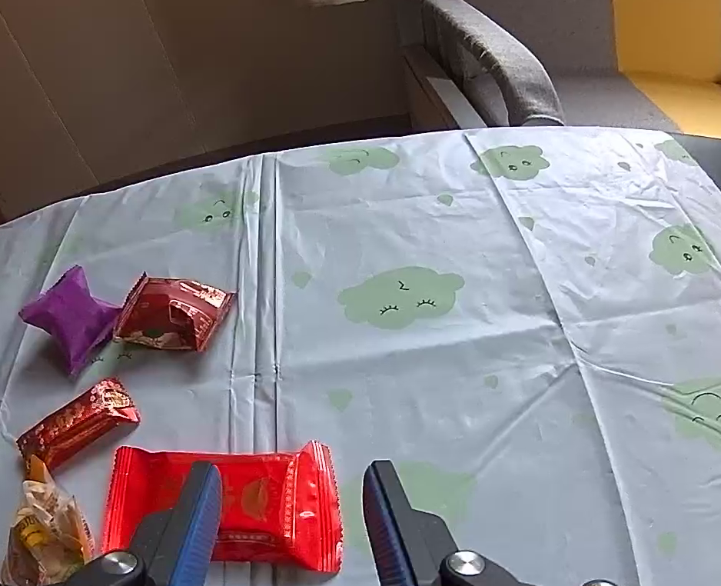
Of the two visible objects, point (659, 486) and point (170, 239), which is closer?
point (659, 486)

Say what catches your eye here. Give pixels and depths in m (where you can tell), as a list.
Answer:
- dark red packet [175,314]: 0.256 m
- table [533,387]: 0.225 m
- clear orange-trimmed bag [44,537]
- purple packet [71,314]: 0.258 m
- small red bar [79,425]: 0.215 m
- large bright red packet [232,508]

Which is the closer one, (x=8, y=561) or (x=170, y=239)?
(x=8, y=561)

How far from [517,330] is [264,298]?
149 millimetres

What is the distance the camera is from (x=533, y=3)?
2.538ft

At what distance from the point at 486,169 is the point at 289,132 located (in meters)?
1.058

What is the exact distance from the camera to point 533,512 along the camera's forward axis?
183 mm

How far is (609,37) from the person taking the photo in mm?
812

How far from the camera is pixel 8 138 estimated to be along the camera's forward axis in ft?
3.678

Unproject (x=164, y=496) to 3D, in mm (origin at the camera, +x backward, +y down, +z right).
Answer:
(-190, 93, -89)

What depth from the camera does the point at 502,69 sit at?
20.01 inches

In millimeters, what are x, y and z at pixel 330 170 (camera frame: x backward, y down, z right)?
(-361, -96, -21)

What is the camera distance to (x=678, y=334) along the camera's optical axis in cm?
23.4

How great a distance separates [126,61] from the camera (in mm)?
1051

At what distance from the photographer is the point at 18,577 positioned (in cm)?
15.5

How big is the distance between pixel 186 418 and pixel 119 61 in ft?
3.951

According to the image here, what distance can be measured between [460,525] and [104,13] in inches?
51.70

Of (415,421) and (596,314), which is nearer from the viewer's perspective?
(415,421)
